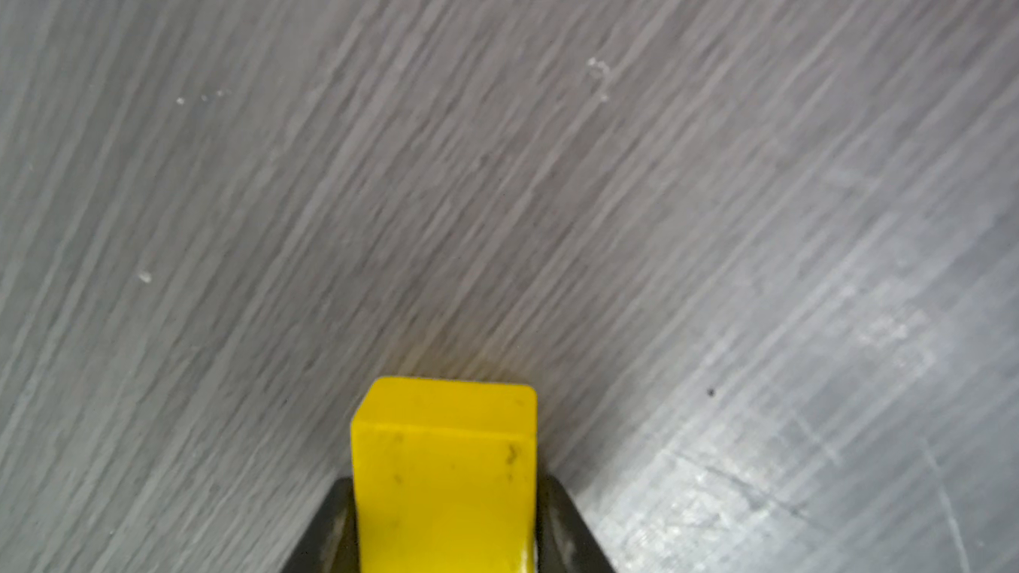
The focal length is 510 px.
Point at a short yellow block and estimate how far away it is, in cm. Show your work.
Position in the image: (443, 439)
Opposite edges: (358, 518), (533, 518)
Span in pixels = 533 − 358 = 175 px
Physical span ≈ 2.9 cm
Distance from the camera = focal length × physical span / span in pixels = 510 × 2.9 / 175 = 8.5 cm
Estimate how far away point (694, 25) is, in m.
0.077
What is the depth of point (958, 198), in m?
0.075
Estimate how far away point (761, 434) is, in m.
0.087
